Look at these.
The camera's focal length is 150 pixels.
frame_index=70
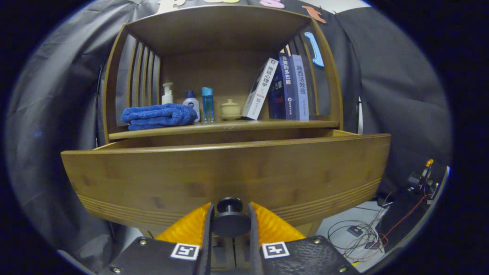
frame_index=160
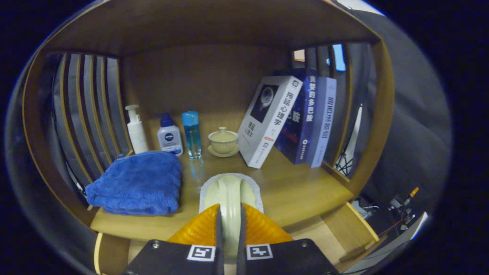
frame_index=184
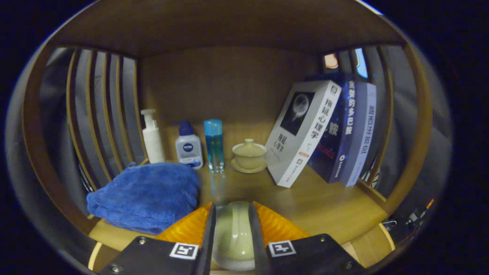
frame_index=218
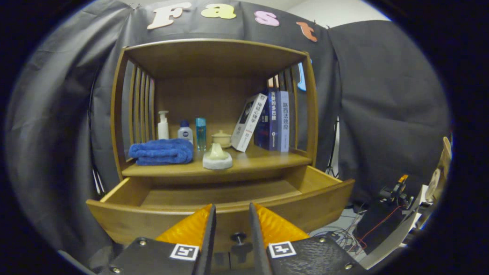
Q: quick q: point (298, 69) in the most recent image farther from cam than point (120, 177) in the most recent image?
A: yes
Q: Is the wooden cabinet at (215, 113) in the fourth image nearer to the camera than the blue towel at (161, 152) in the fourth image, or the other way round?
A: blue towel
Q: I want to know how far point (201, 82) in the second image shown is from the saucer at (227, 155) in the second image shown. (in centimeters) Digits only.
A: 25.0
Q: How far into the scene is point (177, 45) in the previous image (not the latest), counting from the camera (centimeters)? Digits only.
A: 28.7
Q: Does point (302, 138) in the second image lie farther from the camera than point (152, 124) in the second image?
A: no
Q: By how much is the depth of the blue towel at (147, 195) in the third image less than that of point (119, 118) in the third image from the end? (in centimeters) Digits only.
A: 15.3
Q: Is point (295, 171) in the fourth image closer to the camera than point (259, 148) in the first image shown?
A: no
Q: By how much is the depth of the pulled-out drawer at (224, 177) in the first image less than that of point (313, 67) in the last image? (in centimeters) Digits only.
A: 73.0
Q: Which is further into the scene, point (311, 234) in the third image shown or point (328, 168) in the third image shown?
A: point (328, 168) in the third image shown
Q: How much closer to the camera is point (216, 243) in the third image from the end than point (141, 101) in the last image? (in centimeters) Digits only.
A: 37.6
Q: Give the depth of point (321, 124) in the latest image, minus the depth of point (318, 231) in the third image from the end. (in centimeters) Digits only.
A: 66.3
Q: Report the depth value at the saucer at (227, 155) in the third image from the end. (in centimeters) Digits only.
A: 39.0
